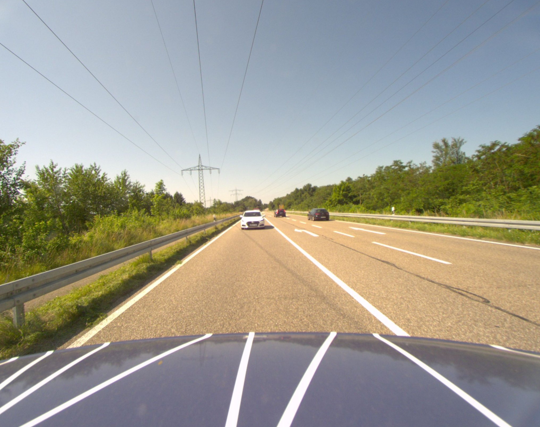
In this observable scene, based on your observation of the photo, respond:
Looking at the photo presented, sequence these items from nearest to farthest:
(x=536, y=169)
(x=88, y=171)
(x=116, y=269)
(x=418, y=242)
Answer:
(x=116, y=269) < (x=418, y=242) < (x=536, y=169) < (x=88, y=171)

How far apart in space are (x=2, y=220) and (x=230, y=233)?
1145 centimetres

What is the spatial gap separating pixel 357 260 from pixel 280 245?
390 cm

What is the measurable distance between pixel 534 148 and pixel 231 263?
73.1 feet

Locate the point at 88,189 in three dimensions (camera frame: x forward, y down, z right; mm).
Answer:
(23937, -2490, -19039)

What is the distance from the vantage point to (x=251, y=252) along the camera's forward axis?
9247mm

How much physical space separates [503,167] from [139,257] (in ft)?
79.5

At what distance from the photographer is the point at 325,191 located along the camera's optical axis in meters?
62.3

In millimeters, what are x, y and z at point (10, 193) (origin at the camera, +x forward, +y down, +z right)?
(8842, -779, -10330)

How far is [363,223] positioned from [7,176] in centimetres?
2220

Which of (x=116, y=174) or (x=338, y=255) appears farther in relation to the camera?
(x=116, y=174)

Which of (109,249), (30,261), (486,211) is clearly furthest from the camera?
(486,211)

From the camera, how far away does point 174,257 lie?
323 inches

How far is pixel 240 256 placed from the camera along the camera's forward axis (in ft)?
28.1

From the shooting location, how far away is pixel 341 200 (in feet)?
153

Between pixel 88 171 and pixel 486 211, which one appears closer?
pixel 486 211

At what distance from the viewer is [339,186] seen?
4658 centimetres

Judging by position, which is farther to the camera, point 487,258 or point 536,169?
point 536,169

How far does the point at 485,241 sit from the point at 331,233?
22.2 feet

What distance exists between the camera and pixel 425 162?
1225 inches

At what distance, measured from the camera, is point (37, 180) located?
20892 mm

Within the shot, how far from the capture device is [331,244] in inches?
416

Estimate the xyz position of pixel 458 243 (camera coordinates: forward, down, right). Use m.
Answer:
(10.21, 1.17, 7.45)
